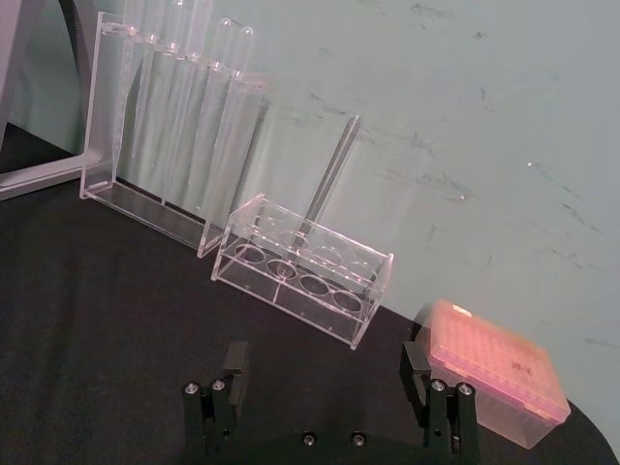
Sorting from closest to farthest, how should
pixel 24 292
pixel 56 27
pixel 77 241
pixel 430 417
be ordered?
1. pixel 430 417
2. pixel 24 292
3. pixel 77 241
4. pixel 56 27

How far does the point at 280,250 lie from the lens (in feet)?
1.407

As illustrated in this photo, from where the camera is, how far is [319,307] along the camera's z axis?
38.8 cm

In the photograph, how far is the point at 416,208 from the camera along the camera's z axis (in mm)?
392

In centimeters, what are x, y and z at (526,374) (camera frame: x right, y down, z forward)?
(19.3, 12.5, 33.4)

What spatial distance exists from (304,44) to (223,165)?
156 millimetres

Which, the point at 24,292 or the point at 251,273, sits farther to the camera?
the point at 251,273

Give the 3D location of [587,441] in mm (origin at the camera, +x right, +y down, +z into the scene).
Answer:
(272, 202, 367)

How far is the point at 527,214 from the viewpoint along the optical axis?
36.3 cm

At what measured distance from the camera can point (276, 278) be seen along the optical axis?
0.398 m

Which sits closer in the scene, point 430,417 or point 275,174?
point 430,417

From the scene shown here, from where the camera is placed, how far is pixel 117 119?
40.2 cm

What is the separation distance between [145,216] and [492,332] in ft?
1.249

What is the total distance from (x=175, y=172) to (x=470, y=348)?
0.370 meters

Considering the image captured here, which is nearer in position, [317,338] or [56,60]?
[317,338]

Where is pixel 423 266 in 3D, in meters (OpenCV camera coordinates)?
(0.126, 0.037, 0.412)

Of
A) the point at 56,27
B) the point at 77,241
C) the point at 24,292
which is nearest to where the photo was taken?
the point at 24,292

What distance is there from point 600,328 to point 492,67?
283 millimetres

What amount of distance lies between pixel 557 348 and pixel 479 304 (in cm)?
9.2

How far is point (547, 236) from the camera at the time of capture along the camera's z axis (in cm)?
36.5

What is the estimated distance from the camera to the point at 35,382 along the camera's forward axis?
0.232m

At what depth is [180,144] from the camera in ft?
1.446

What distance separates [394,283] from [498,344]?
11.9 cm
